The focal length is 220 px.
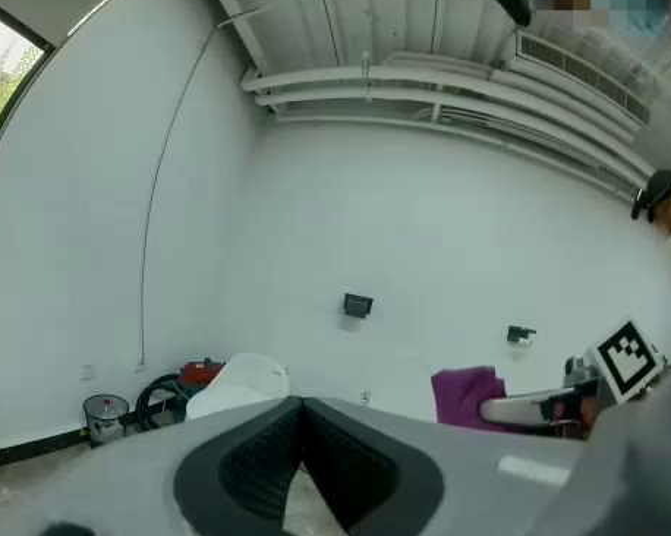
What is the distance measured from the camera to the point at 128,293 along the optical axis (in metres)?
0.856

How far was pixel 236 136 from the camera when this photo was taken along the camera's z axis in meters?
1.544

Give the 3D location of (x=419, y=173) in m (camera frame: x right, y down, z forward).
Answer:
(0.640, -0.711, 1.600)

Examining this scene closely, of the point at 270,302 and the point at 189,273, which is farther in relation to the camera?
the point at 270,302

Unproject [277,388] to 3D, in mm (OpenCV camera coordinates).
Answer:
(-306, 666, 1076)

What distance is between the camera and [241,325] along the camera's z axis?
5.094ft

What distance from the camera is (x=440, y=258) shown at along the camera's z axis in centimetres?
146.2

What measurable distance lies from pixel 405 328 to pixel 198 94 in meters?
2.040

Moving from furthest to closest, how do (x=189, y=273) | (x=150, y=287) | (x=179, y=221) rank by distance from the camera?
(x=189, y=273)
(x=179, y=221)
(x=150, y=287)

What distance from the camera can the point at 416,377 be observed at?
1055 millimetres

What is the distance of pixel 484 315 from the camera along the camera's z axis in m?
1.351

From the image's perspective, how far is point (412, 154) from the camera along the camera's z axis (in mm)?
1641

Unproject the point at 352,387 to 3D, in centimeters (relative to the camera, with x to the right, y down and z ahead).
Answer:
(13.0, 80.0, 136.8)

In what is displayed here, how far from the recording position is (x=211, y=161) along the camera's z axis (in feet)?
4.421

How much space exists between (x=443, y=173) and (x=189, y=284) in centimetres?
200.8

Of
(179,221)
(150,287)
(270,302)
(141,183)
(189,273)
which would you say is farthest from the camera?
(270,302)

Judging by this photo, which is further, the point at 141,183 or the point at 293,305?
the point at 293,305

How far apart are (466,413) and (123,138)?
1.480 meters

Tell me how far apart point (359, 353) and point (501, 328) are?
990 mm

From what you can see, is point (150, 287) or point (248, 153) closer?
point (150, 287)

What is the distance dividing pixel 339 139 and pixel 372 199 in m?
0.638

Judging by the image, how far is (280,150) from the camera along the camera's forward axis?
1811 millimetres

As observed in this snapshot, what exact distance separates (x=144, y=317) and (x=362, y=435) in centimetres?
143.2
